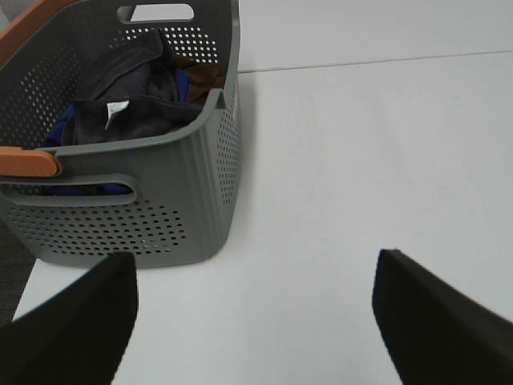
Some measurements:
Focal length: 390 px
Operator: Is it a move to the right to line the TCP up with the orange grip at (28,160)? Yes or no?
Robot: no
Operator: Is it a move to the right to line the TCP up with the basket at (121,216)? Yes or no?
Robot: no
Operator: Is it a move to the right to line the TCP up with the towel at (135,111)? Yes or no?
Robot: no
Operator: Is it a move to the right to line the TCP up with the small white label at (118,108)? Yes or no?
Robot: no
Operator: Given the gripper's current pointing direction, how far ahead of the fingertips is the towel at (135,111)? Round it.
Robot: The towel at (135,111) is 37 cm ahead.
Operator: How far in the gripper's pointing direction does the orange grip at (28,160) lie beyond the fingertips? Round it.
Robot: Roughly 19 cm ahead of the tips.
